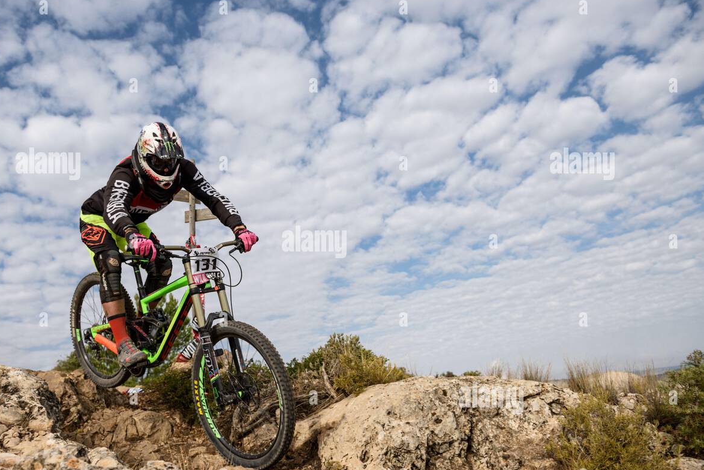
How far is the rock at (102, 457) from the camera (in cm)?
380.9
